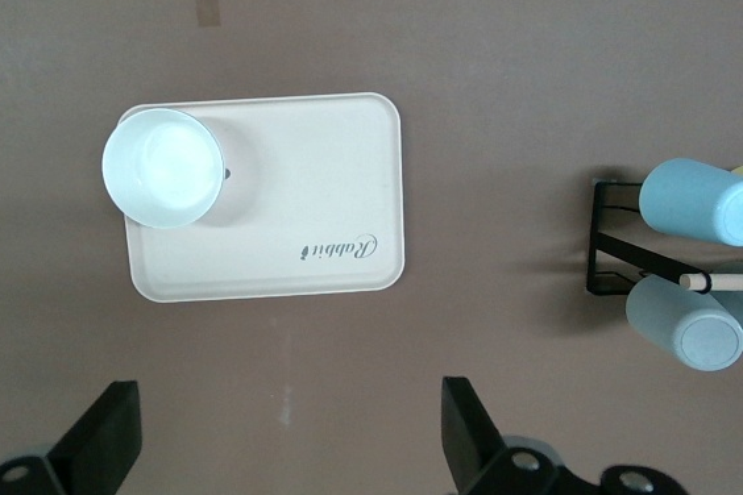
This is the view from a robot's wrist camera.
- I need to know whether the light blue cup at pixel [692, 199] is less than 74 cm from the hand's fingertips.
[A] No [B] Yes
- B
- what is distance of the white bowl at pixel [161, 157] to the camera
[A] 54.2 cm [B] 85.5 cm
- A
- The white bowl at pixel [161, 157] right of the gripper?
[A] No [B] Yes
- A
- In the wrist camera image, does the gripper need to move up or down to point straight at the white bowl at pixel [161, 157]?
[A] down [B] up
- B
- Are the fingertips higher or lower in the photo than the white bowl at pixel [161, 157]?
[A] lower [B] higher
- A
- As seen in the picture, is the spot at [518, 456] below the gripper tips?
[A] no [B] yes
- B
